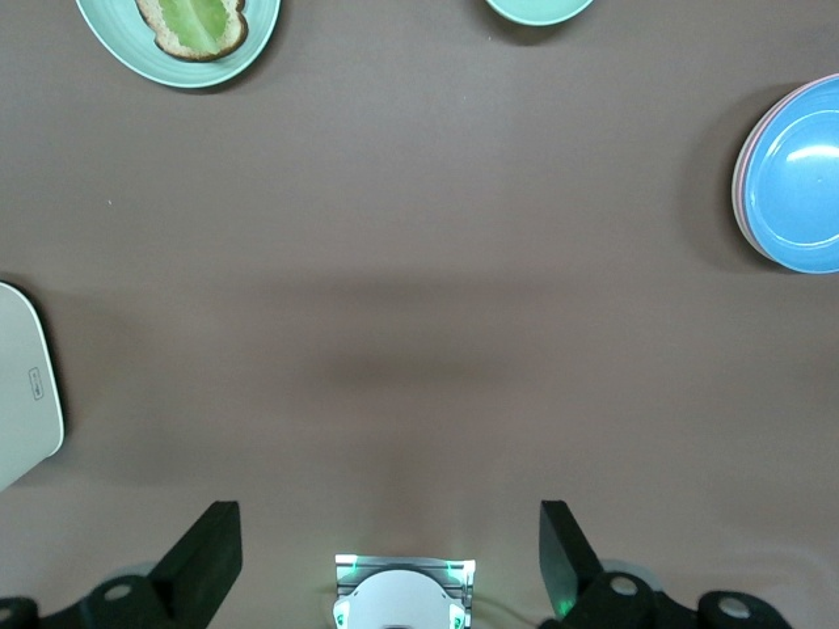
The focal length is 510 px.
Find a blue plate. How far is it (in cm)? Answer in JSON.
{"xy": [791, 190], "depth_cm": 55.0}
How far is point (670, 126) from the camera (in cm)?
53.8
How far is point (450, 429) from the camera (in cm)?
64.5
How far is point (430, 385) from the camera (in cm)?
62.7
